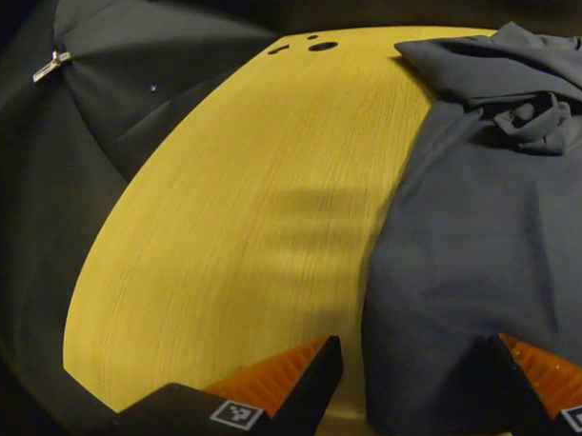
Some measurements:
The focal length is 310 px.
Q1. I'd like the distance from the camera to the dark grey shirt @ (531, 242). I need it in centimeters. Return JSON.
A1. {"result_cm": 14.1}

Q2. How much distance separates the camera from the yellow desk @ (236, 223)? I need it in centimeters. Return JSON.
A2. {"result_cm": 24.1}

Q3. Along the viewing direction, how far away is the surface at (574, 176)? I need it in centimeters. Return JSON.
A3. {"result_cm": 15.2}

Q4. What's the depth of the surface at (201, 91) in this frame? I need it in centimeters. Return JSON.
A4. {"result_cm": 62.9}

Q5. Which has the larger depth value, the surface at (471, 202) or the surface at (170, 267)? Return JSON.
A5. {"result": "surface at (170, 267)"}

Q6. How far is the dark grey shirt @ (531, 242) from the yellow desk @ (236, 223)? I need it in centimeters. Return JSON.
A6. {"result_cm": 21.2}

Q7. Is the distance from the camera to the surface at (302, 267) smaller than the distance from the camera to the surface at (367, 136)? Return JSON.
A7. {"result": true}

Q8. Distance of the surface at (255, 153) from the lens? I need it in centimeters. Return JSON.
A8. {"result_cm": 29.3}

